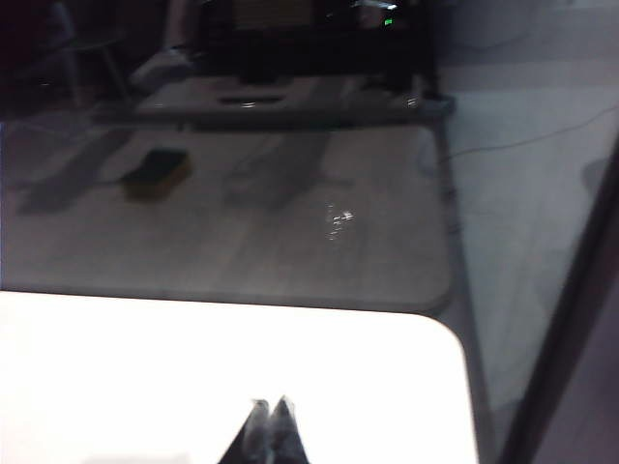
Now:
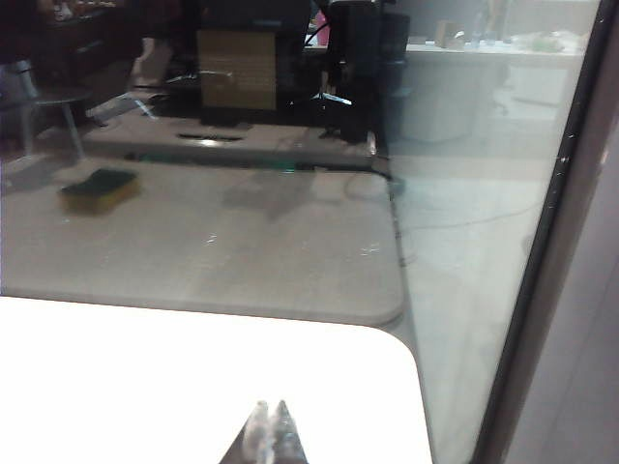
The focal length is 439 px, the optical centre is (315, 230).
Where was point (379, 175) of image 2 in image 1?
[426, 127]
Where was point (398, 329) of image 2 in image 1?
[447, 311]
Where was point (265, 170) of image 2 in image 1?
[308, 132]
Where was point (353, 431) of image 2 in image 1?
[401, 424]
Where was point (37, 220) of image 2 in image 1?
[105, 211]
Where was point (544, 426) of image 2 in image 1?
[588, 396]
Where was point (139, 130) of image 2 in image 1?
[182, 96]
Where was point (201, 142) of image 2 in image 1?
[243, 106]
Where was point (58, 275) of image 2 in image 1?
[131, 269]
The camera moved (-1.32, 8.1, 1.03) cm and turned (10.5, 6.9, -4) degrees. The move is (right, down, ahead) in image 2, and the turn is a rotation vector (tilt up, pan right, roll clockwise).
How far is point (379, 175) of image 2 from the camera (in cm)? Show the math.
Same point in image 1: (426, 127)
Lens distortion: small
Corrected for the turn = (426, 127) rotated by (-10.5, -6.9, 4) degrees = (373, 216)
Parallax in y = 216 - 175 = 41 px
Pixels from centre = 216 - 230 = -14 px
Depth = (focal length * move down - pixels from centre * move ahead) / parallax = (439 * 8.1 - (-14) * 1.03) / 41 = (3555.9 - (-14.42)) / 41 = 3570.32 / 41 = 87.1 cm
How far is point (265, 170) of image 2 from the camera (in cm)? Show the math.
Same point in image 1: (308, 132)
Lens distortion: small
Corrected for the turn = (308, 132) rotated by (-10.5, -6.9, 4) degrees = (259, 212)
Parallax in y = 212 - 170 = 42 px
Pixels from centre = 212 - 230 = -18 px
Depth = (focal length * move down - pixels from centre * move ahead) / parallax = (439 * 8.1 - (-18) * 1.03) / 42 = (3555.9 - (-18.54)) / 42 = 3574.44 / 42 = 85.1 cm
